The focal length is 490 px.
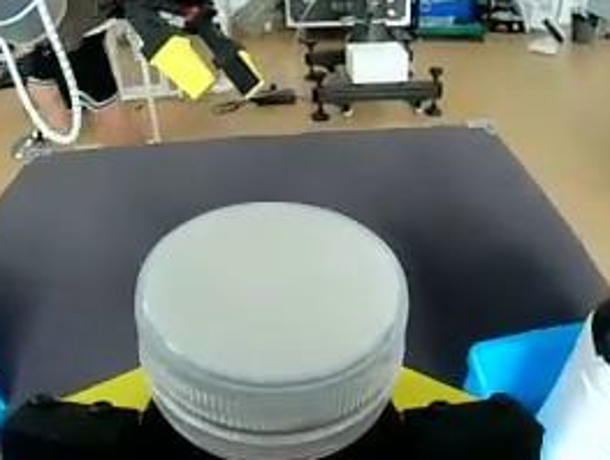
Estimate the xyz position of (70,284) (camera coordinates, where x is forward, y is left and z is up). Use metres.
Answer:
(0.434, 0.224, -0.056)

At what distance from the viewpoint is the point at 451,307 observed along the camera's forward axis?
406 mm

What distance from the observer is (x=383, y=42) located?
235.6cm

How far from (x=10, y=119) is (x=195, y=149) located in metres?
2.68

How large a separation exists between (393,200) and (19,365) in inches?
16.15

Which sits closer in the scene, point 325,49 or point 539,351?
point 539,351

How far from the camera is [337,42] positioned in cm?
299.1

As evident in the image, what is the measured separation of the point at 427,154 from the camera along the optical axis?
0.61 meters

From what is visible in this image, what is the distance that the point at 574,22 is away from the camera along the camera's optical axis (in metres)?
3.49

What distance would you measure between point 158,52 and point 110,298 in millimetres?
234

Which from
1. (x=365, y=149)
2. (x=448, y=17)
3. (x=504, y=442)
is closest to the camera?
(x=504, y=442)

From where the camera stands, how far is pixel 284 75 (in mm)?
2921

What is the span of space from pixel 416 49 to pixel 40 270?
3.36m

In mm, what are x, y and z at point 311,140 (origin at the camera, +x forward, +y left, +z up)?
(655, -9, 120)

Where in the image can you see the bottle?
[272, 321]

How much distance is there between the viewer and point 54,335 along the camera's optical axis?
382mm

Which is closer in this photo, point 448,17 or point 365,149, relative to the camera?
point 365,149

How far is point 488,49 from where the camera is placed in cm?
331.4
